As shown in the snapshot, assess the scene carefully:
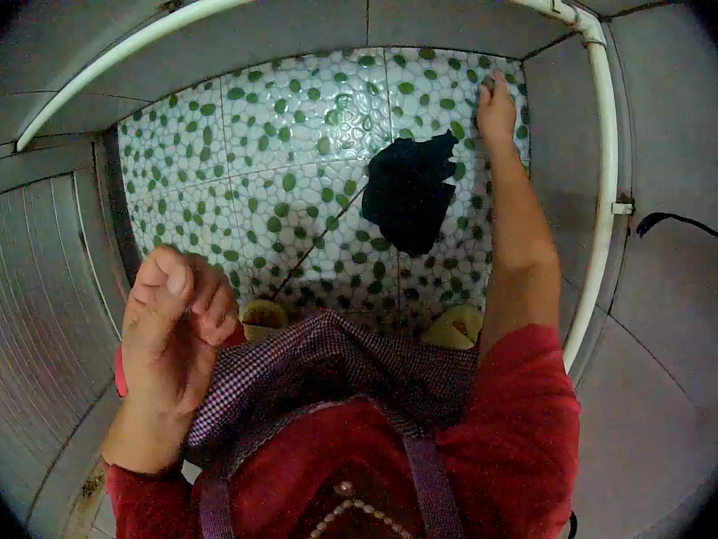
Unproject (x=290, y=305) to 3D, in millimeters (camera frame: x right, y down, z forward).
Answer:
(-146, 78, 578)

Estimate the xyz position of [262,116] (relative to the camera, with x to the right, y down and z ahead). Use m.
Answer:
(-0.175, -0.277, 0.424)

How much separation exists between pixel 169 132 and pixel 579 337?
807 millimetres

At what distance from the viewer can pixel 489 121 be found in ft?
1.138

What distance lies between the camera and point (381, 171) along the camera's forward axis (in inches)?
18.17

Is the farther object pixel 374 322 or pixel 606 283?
pixel 374 322

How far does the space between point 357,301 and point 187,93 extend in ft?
1.890

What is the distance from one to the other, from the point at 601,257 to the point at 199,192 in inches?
26.39

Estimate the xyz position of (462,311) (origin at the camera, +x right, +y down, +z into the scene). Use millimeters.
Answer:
(222, 91, 562)

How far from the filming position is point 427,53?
37.3cm

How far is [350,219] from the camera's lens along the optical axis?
49.9cm

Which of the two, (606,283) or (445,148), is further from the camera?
(445,148)

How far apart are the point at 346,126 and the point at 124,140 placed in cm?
55.0

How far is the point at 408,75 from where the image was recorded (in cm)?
39.2

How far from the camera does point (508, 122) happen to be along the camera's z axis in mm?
343

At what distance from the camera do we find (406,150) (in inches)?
17.54

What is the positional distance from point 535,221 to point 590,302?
127 mm

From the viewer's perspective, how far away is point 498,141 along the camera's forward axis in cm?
33.8

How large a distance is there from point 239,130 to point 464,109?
16.40 inches

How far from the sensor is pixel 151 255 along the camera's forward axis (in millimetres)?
136
